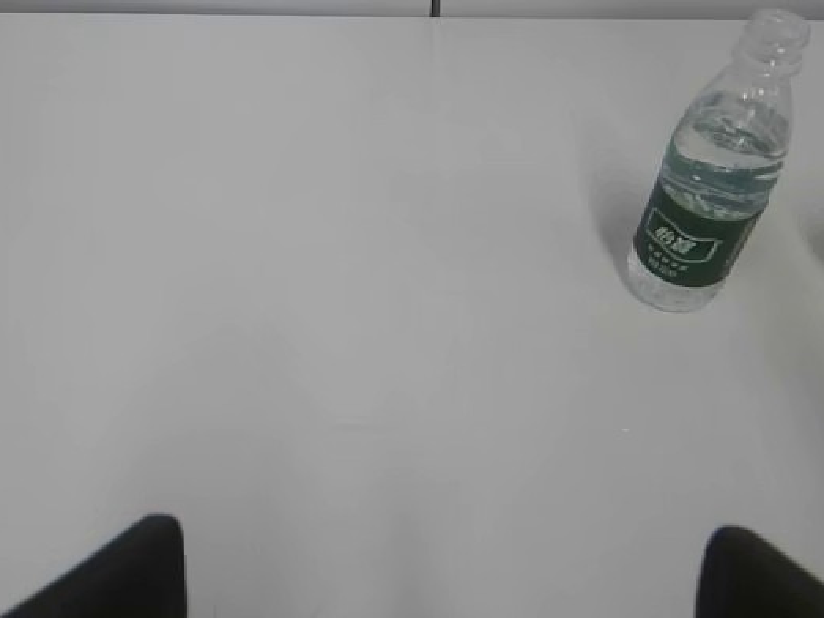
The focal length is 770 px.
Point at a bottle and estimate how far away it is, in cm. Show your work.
Position in the image: (708, 188)
Opposite edges: (671, 139), (776, 182)
Size in the image = sqrt((776 - 671)**2 + (182 - 139)**2) = 113 px
Actual size ~ 5.1 cm
Distance = focal length * actual size / size in the image = 770 * 5.1 / 113 = 34.8 cm
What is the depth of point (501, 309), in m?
0.447
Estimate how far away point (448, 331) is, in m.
0.435
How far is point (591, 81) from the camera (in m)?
0.614
